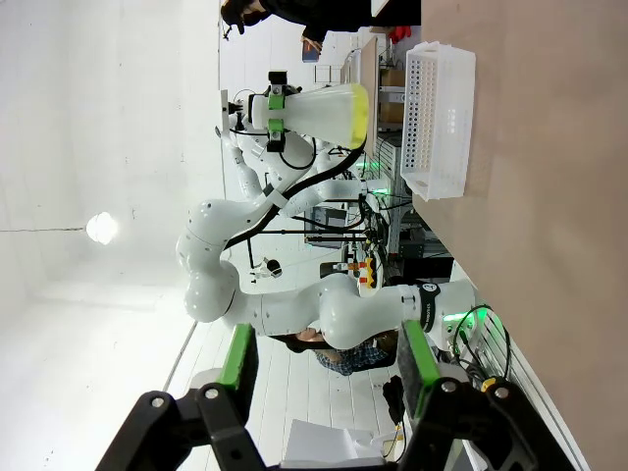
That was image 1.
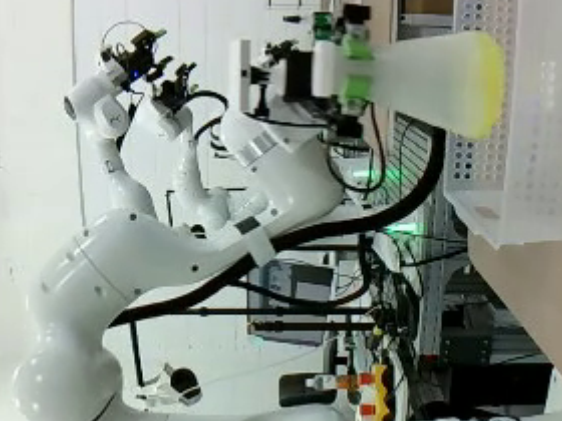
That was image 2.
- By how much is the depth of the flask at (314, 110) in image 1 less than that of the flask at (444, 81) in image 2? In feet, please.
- 0.5 feet.
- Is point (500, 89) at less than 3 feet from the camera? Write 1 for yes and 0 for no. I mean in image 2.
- 1
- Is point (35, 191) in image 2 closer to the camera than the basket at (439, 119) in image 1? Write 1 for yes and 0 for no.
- 0
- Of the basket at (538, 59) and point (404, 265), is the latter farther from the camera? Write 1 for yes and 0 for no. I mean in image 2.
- 1
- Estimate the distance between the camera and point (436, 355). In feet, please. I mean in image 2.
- 6.5 feet.
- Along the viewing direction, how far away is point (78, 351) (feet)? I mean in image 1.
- 9.3 feet.
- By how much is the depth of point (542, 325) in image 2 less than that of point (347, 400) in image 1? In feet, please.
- 6.4 feet.
